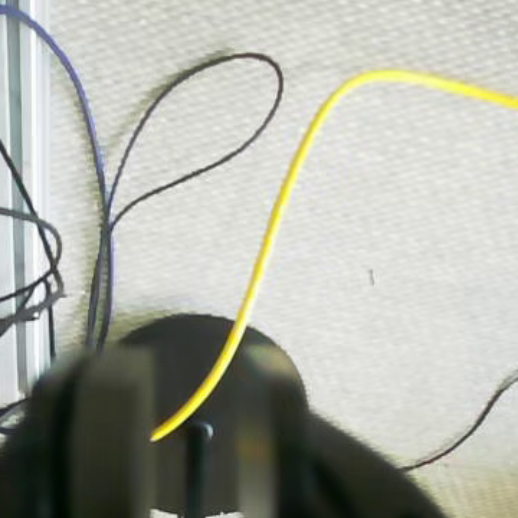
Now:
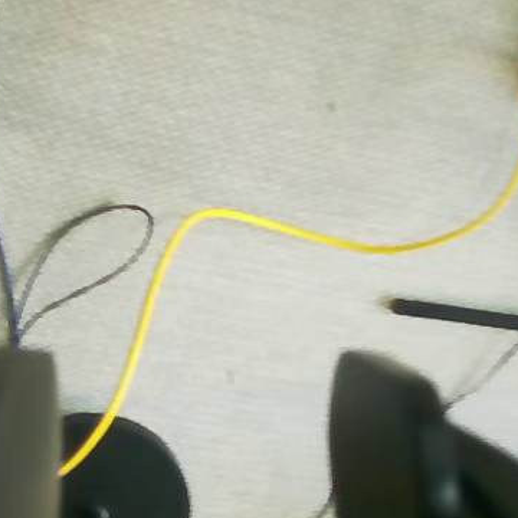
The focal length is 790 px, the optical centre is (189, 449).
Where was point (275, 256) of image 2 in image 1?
[447, 123]
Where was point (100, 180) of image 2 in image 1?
[215, 18]
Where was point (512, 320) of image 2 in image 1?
out of view
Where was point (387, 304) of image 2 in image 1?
out of view
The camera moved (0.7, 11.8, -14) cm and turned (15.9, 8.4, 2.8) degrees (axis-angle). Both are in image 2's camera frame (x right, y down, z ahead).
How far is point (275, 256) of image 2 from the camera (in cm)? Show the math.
Match in image 1: (447, 123)
Lens distortion: small
Without the rotation = (447, 123) rotated by (-15.9, -8.4, -2.8) degrees = (301, 357)
Parallax in y = 357 − 256 = 101 px
Pixels from centre = 357 − 449 = -92 px
Depth = (focal length × move down − pixels from centre × move ahead) / parallax = (790 × 11.8 − (-92) × (-14)) / 101 = (9322 − 1288) / 101 = 8034 / 101 = 79.5 cm
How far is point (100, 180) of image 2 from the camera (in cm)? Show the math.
Match in image 1: (215, 18)
Lens distortion: small
Without the rotation = (215, 18) rotated by (-15.9, -8.4, -2.8) degrees = (87, 271)
Parallax in y = 271 − 180 = 91 px
Pixels from centre = 271 − 449 = -178 px
Depth = (focal length × move down − pixels from centre × move ahead) / parallax = (790 × 11.8 − (-178) × (-14)) / 91 = (9322 − 2492) / 91 = 6830 / 91 = 75.1 cm
